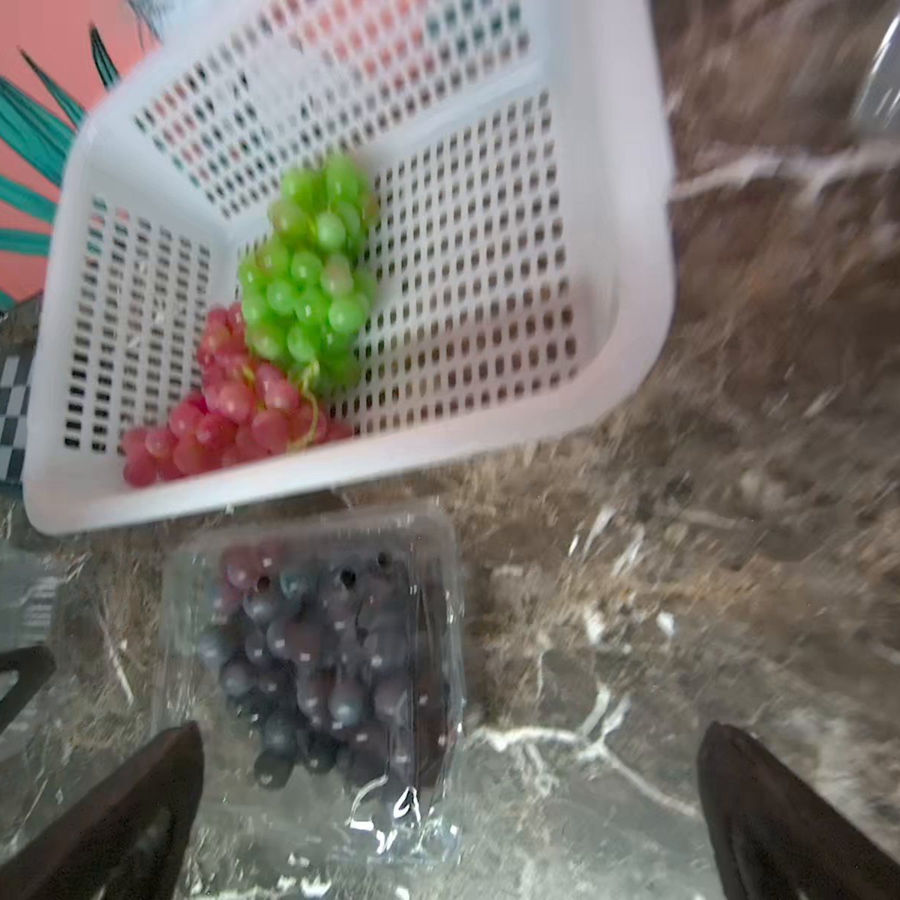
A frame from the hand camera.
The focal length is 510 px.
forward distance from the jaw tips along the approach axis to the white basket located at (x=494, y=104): 28.8 centimeters
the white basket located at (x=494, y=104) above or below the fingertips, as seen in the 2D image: Above
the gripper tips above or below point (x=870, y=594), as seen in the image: Below
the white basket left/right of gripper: Right
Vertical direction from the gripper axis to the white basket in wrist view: Up
